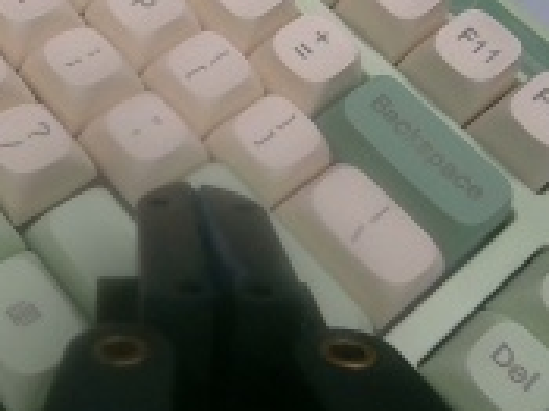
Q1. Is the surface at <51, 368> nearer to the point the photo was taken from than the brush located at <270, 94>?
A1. Brush not found

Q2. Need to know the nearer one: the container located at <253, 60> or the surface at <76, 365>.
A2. Can't see any container

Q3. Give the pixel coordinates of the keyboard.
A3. <101, 23>

